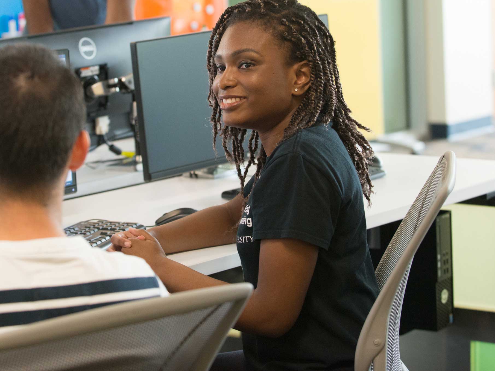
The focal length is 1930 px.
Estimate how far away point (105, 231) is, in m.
4.645
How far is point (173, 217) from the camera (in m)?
4.733
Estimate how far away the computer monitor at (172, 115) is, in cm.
502.4
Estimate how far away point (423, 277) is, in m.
5.128
